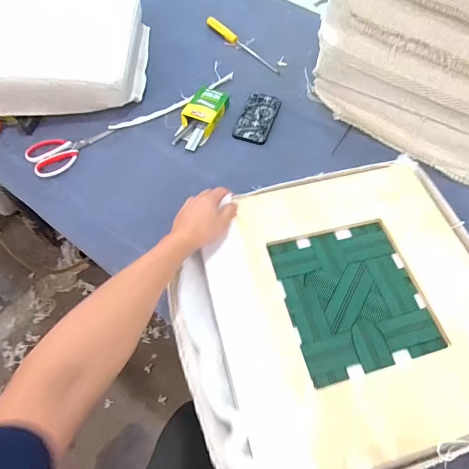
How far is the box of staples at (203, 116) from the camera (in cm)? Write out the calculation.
Edges: (222, 91), (185, 150)
True size across the view ≈ 16.2 cm
Size in the image = √((222 - 185)² + (150 - 91)²) = 70 px
Focal length ≈ 380 px
Depth = focal length × true size / size in the image = 380 × 16.2 / 70 = 87.9 cm
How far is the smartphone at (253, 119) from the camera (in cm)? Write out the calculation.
Edges: (266, 94), (246, 142)
True size across the view ≈ 12.4 cm
Size in the image = √((266 - 246)² + (142 - 94)²) = 52 px
Depth = focal length × true size / size in the image = 380 × 12.4 / 52 = 90.6 cm
